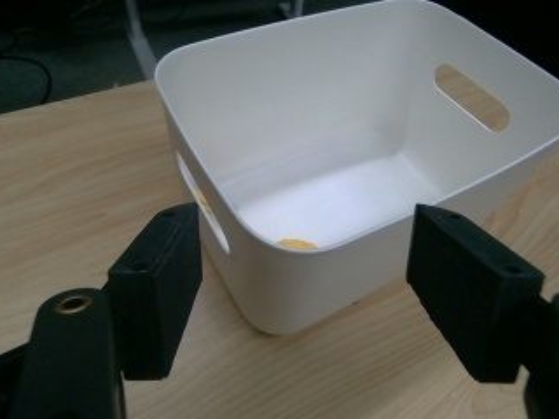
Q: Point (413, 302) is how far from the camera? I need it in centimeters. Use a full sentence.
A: The range from the camera to point (413, 302) is 32 cm.
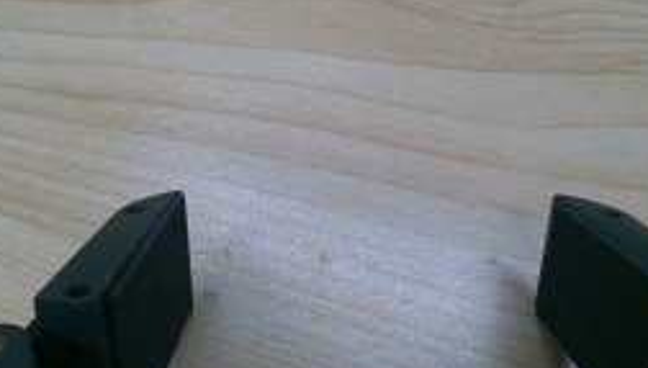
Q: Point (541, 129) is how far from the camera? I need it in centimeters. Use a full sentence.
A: The range from the camera to point (541, 129) is 12 cm.
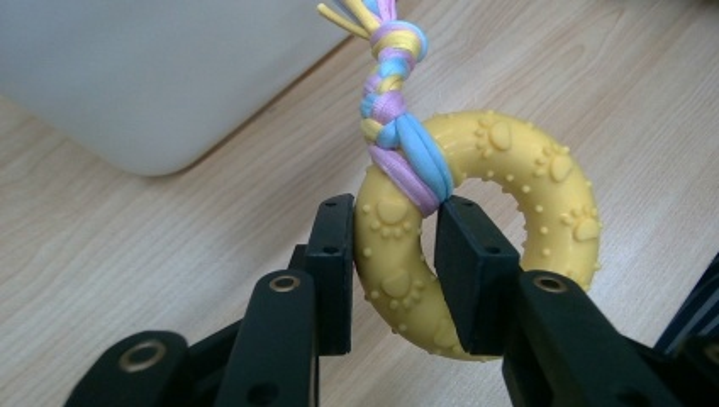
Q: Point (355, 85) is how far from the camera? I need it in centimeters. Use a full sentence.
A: The range from the camera to point (355, 85) is 24 cm.
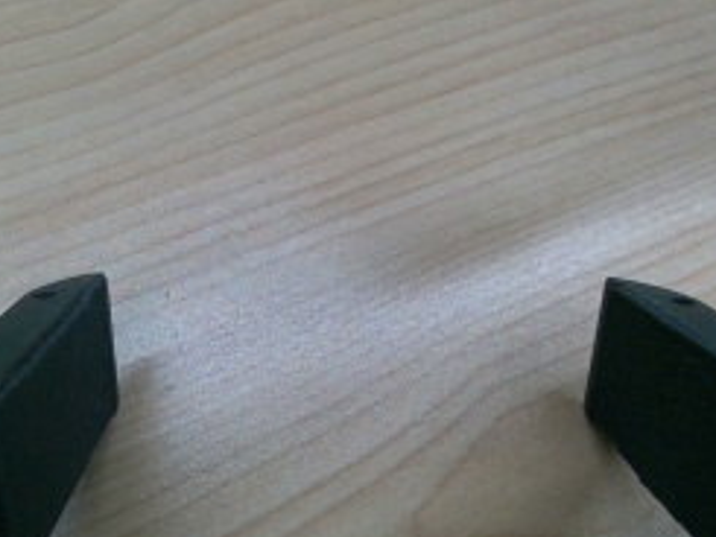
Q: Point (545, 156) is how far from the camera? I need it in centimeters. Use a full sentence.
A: The range from the camera to point (545, 156) is 13 cm.
